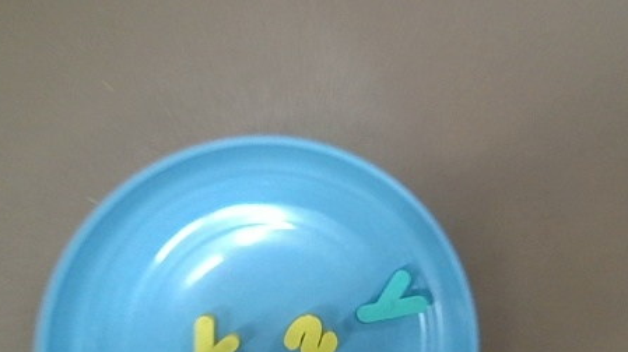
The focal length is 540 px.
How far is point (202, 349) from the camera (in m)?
0.258
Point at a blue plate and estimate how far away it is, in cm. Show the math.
Location: (249, 235)
Edge pixels: (37, 331), (476, 331)
Apparent span = 476 − 37 = 439 px
True span ≈ 20.1 cm
Distance = focal length × true span / apparent span = 540 × 20.1 / 439 = 24.7 cm
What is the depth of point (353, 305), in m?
0.270
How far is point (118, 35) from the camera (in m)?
0.271
